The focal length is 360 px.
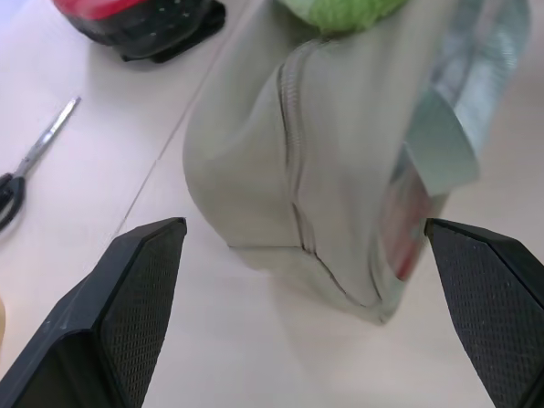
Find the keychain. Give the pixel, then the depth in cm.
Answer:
(346, 3), 11.6 cm

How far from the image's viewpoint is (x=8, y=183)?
35.9cm

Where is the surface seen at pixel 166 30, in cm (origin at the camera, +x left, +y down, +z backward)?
(10.2, -16.9, -34.8)

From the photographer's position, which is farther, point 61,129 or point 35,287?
point 61,129

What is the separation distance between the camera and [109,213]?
31.5 cm

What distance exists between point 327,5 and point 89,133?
32.3cm

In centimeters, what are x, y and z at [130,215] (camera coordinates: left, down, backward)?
(12.1, 1.0, -30.8)

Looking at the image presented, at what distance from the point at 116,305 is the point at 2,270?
344mm

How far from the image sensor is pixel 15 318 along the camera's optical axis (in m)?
0.300

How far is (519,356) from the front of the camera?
0.065 m

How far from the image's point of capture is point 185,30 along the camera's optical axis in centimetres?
35.6

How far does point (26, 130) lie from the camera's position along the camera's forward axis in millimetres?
402

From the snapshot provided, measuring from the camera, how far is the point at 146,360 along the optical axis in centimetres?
7.4

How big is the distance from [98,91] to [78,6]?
0.083m

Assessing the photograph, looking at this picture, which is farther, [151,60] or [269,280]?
[151,60]

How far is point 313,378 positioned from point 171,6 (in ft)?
1.098

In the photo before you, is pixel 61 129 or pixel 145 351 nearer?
pixel 145 351

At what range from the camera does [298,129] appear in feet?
0.390
